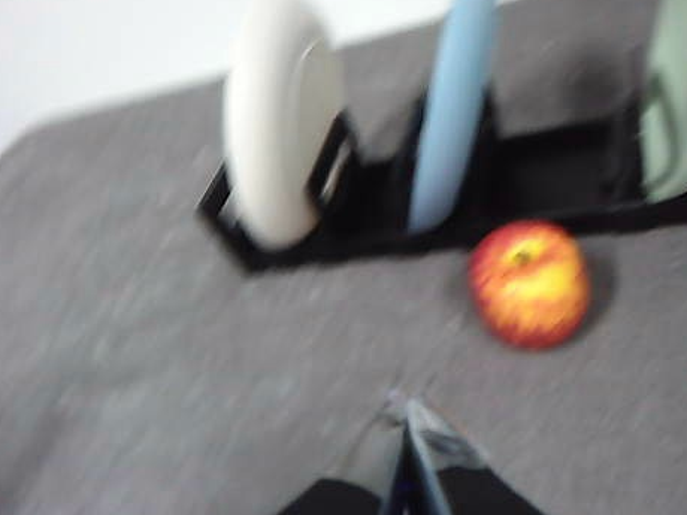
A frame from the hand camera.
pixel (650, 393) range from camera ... 362 millimeters
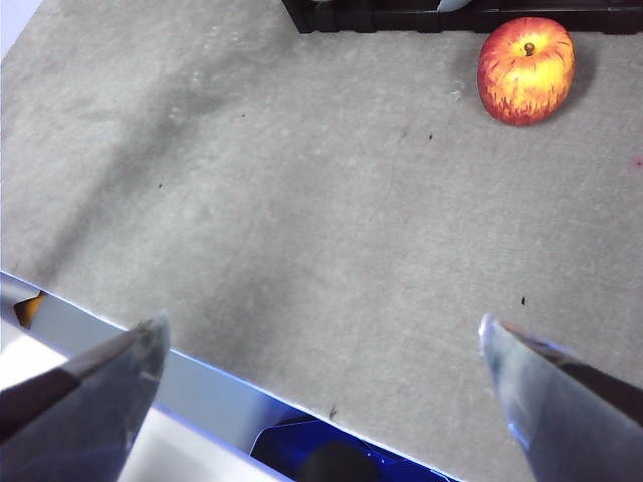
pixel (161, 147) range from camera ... 547 millimeters
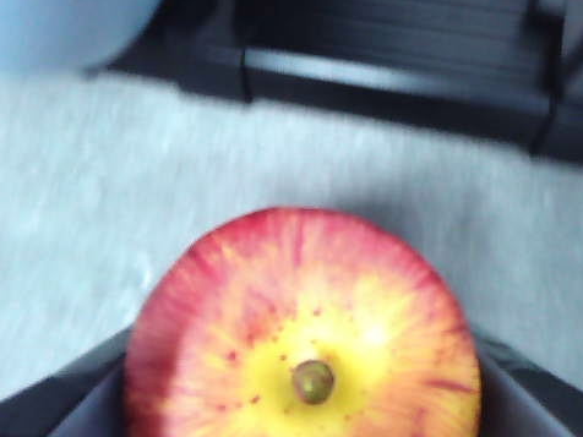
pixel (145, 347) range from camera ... 98 millimeters
